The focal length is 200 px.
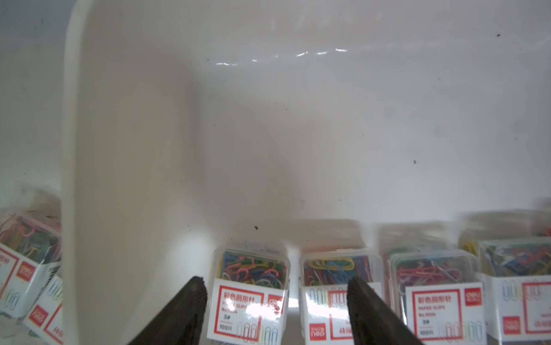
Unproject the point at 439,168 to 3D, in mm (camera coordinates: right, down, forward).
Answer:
(119, -3, 143)

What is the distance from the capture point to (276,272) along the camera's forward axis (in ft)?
0.425

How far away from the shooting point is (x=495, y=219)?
0.141 m

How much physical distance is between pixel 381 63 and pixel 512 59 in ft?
0.294

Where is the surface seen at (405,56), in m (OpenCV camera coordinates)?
(0.093, -0.078, 0.143)

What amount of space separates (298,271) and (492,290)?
121 mm

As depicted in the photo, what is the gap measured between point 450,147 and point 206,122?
18.1 cm

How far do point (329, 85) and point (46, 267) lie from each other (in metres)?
0.230

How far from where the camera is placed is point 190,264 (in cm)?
15.4

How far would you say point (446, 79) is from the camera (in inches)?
5.70

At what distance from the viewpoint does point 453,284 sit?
0.122 metres

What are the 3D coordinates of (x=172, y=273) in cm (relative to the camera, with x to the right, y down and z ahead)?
(-8.0, 7.3, 15.4)

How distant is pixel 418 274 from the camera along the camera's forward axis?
125 millimetres

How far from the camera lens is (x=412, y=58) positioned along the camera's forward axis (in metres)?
0.143

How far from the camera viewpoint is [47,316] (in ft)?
0.426

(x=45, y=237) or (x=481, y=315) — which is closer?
(x=481, y=315)

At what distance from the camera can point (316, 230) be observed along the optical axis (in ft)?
0.483

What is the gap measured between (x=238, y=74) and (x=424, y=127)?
5.58 inches

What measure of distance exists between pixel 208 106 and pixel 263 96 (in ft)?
0.141

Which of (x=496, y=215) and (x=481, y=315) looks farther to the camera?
(x=496, y=215)
